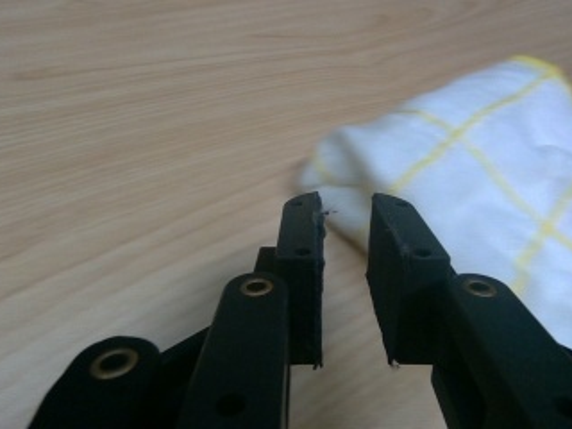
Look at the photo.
> How much distance separates the camera from the spot at (x=168, y=222)?
A) 77mm
B) 140mm
C) 42mm
B
> How much distance separates the camera from the spot at (x=333, y=342)?
A) 210mm
B) 120mm
B
> How much distance separates the camera from the spot at (x=333, y=229)?
A) 247mm
B) 141mm
B
